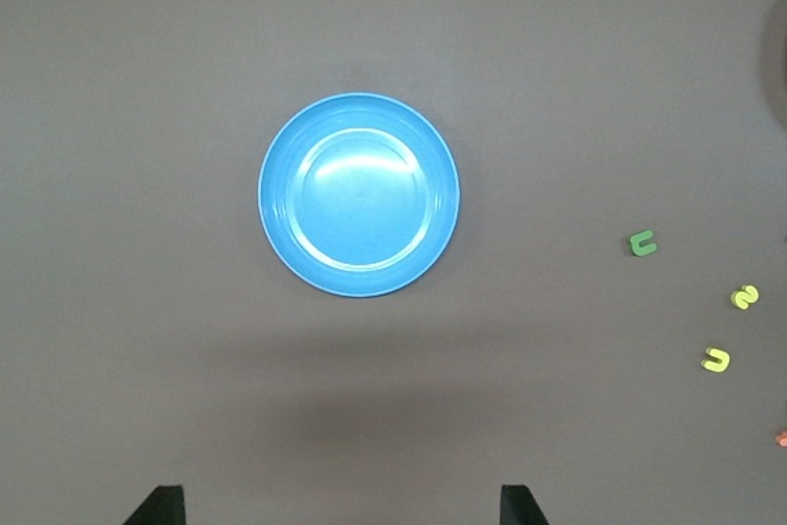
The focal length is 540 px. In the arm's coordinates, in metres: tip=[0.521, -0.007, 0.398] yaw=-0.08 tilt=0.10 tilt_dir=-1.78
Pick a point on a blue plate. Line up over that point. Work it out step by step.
Blue plate: at (361, 185)
Spot straight below the gripper: (373, 287)
Offset right in the picture ≈ -0.011 m
Offset up in the picture ≈ 0.101 m
Picture right, in the arm's axes = (cos(yaw), sin(yaw)) = (cos(-0.08), sin(-0.08)) = (0.997, -0.080)
Picture up, in the arm's axes = (-sin(yaw), cos(yaw)) = (0.080, 0.997)
Move = offset right × picture right + offset up × picture up = -0.011 × (0.997, -0.080) + 0.101 × (0.080, 0.997) = (-0.003, 0.102) m
Target = tip + move = (0.521, -0.007) + (-0.003, 0.102) = (0.518, 0.095) m
Length of the move = √((-0.003)² + 0.102²) = 0.102 m
Lined up to begin with (within 0.02 m)? 0.102 ≥ 0.02, so no
